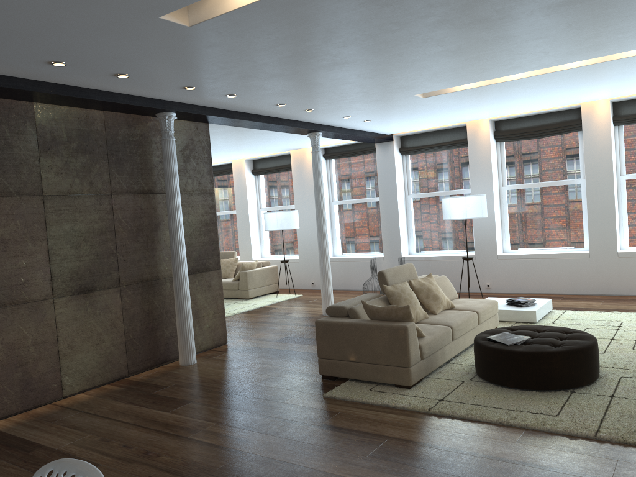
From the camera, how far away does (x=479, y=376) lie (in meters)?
5.00

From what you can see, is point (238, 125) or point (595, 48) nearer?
point (595, 48)

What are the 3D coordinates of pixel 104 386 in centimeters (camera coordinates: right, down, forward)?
(-223, 155, 575)

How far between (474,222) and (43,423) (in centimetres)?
738

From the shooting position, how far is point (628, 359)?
5232mm

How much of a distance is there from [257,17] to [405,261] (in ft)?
24.1

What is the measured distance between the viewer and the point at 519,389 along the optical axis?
15.2 feet

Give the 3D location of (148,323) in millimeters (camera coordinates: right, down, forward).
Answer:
(-1928, 973, 6276)

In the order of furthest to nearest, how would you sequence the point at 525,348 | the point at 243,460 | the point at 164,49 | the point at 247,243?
the point at 247,243 → the point at 525,348 → the point at 164,49 → the point at 243,460

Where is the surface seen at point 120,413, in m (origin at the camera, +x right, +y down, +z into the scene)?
(-1.74, 1.55, 4.86)

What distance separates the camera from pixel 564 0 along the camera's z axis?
391cm

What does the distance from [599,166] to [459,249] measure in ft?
9.11

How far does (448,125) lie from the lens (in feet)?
32.3

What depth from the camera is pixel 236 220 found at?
42.6 ft

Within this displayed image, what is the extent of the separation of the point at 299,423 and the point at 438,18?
10.7ft

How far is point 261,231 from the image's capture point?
13.0m

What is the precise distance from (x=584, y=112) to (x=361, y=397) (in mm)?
6321

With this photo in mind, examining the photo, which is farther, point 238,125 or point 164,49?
point 238,125

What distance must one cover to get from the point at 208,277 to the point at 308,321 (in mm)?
1991

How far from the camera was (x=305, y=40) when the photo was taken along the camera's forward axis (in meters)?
4.36

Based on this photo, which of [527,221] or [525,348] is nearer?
[525,348]

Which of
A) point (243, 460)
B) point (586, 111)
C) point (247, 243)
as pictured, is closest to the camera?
point (243, 460)

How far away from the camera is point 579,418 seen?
395 cm
